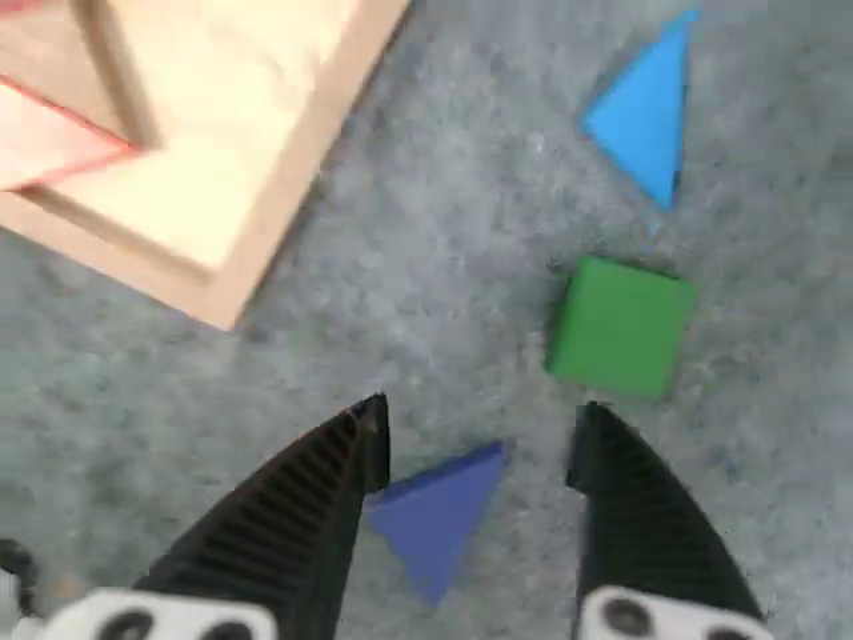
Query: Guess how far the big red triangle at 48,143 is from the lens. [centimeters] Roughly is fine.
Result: Approximately 15 cm
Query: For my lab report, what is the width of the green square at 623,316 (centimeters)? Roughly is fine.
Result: Approximately 4 cm
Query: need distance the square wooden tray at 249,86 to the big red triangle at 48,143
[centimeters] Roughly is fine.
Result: Approximately 5 cm
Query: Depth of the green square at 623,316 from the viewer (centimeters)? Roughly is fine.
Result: Approximately 18 cm
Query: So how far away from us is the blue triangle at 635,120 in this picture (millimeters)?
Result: Approximately 157 mm
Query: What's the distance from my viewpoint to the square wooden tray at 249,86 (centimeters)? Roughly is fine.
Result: Approximately 15 cm
